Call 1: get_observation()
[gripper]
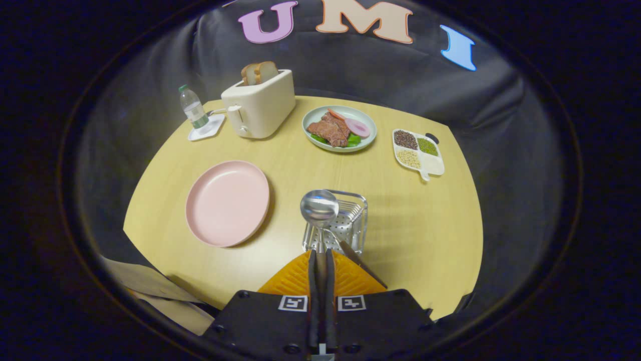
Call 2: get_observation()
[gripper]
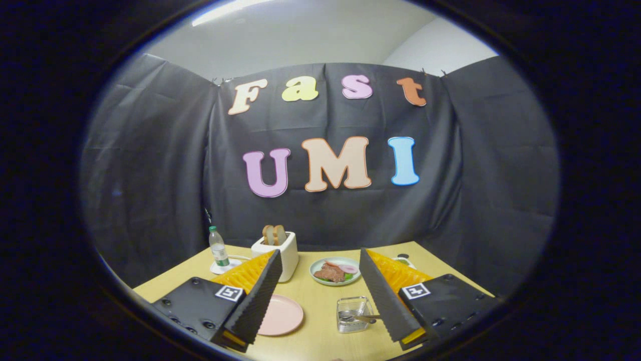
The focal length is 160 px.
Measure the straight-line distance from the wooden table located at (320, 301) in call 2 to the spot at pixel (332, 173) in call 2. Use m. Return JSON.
{"answer_m": 0.690}

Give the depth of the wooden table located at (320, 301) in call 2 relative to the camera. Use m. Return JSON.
{"answer_m": 0.397}

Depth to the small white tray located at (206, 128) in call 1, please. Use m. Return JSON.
{"answer_m": 0.430}

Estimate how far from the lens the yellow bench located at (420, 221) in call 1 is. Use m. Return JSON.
{"answer_m": 0.314}

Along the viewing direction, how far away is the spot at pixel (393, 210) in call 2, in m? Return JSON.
{"answer_m": 0.839}

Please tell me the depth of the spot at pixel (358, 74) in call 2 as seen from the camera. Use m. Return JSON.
{"answer_m": 0.859}

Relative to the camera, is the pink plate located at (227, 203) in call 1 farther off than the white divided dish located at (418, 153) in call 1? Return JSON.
{"answer": false}

